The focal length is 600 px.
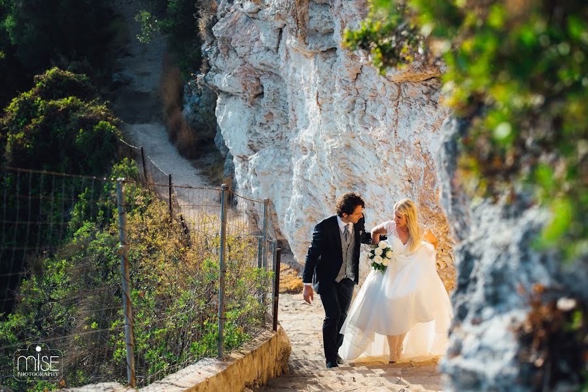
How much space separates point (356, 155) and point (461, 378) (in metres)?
6.97

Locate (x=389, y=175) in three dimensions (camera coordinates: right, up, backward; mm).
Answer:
(1310, 283, -8227)

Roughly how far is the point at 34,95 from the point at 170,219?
11374mm

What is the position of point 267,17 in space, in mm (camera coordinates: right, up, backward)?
(-490, 3353, -11242)

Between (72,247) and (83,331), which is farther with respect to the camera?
(72,247)

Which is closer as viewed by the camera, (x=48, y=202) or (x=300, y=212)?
(x=300, y=212)

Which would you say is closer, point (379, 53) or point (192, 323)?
point (379, 53)

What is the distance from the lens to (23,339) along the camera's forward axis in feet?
22.9

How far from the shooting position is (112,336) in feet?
19.2

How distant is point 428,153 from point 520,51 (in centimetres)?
567

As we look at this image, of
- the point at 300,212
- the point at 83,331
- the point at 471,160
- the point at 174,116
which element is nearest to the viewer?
the point at 471,160

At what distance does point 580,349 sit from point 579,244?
1.70 feet

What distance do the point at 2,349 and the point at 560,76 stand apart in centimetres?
663

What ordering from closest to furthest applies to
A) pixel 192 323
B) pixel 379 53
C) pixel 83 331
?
pixel 379 53 → pixel 192 323 → pixel 83 331

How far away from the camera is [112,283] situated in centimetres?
677

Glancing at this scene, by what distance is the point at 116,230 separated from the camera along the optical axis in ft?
26.2

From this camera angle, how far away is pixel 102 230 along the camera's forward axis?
10.8 metres

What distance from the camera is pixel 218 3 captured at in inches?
583

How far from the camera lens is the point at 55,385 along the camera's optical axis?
5.70 m

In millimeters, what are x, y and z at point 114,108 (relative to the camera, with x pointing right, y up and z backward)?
(-5693, 2764, -18984)

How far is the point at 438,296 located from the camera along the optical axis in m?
6.10

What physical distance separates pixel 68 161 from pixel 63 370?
10.7 meters

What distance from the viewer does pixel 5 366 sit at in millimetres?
6551
